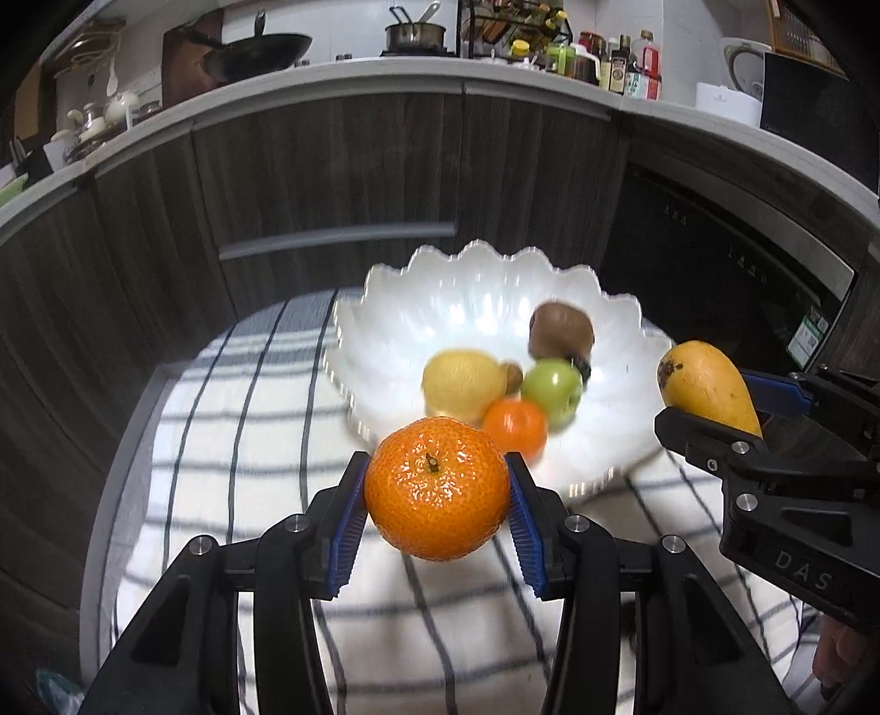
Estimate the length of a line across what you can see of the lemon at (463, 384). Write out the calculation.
True span ≈ 5.8 cm
Edges: (423, 375), (504, 393)
Apparent span = √((504 − 423)² + (393 − 375)²) = 83 px
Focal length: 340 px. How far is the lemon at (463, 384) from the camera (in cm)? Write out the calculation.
Depth = focal length × true span ÷ apparent span = 340 × 5.8 ÷ 83 = 23.8 cm
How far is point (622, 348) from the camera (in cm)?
28.5
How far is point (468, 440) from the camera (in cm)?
9.9
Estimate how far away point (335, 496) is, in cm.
8.9
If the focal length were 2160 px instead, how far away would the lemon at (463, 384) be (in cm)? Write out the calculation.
Depth = focal length × true span ÷ apparent span = 2160 × 5.8 ÷ 83 = 150.9 cm
